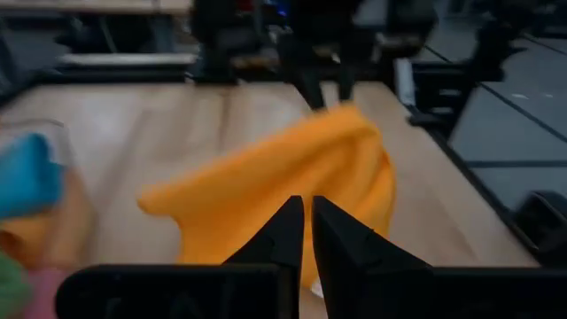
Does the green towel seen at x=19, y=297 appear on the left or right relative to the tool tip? left
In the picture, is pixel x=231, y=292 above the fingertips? no
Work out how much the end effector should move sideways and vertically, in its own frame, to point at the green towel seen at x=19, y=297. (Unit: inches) left: 6.7in; down: 3.1in
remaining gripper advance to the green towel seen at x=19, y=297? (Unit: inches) 1.4in
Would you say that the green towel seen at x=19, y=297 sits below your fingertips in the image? yes
